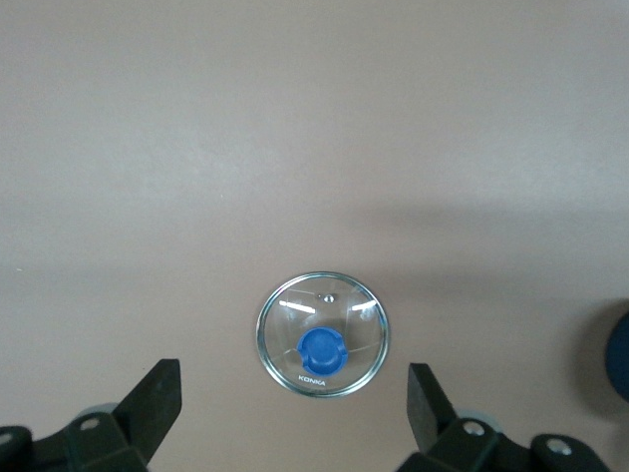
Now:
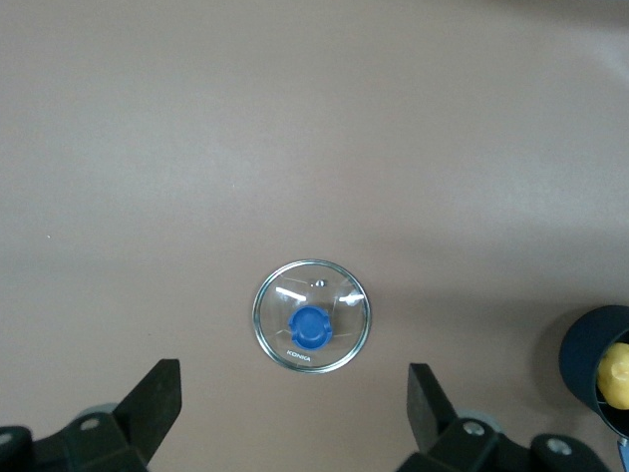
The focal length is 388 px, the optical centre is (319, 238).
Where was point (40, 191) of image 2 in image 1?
[4, 218]
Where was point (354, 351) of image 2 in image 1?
[374, 369]
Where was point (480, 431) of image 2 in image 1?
on the gripper
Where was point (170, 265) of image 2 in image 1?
[160, 290]
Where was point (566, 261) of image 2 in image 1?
[607, 251]
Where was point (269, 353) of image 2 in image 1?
[278, 379]
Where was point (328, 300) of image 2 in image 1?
[339, 316]
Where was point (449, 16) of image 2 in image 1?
out of view
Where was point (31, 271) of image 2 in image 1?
[5, 309]
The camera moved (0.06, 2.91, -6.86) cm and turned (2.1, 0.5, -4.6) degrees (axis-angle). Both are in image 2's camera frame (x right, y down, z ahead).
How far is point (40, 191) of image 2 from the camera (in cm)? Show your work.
In image 1: (4, 218)
Lens distortion: small
Corrected for the turn = (4, 218) rotated by (-2.1, -0.5, 4.6) degrees = (1, 207)
Parallax in x = 1 − 40 = -39 px
Pixels from centre = 1 − 319 = -318 px
Depth = (focal length × move right − pixels from centre × move ahead) ÷ parallax = (388 × 0.06 − (-318) × (-6.86)) ÷ (-39) = (23.28 − 2181.48) ÷ (-39) = -2158.2 ÷ (-39) = 55.3 cm
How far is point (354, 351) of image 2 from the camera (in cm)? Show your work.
In image 1: (374, 369)
Lens distortion: small
Corrected for the turn = (374, 369) rotated by (-2.1, -0.5, 4.6) degrees = (360, 389)
Parallax in y = 389 − 351 = 38 px
Pixels from centre = 389 − 238 = 151 px
Depth = (focal length × move down − pixels from centre × move ahead) ÷ parallax = (388 × 2.91 − 151 × (-6.86)) ÷ 38 = (1129.08 − (-1035.86)) ÷ 38 = 2164.94 ÷ 38 = 57.0 cm
